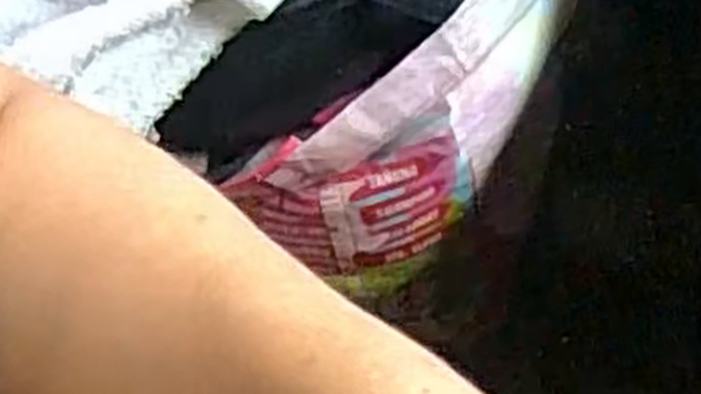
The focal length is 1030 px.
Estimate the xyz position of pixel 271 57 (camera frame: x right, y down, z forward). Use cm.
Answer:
(-2.8, -5.2, 37.8)

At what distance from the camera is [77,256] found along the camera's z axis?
26.0 centimetres

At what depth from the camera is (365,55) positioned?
1.218ft

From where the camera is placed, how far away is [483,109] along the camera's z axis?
1.357ft

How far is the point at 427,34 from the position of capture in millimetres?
365

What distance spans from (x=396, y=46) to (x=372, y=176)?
0.199 feet

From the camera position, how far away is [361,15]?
36.9 cm

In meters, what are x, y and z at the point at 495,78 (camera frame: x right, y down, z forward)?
(0.059, -0.048, 0.410)

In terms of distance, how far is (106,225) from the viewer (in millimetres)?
263

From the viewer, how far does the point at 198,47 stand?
380 millimetres

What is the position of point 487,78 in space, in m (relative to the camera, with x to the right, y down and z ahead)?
(0.055, -0.047, 0.405)

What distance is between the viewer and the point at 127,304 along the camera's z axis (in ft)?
0.83

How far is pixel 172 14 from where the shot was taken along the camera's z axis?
0.37m
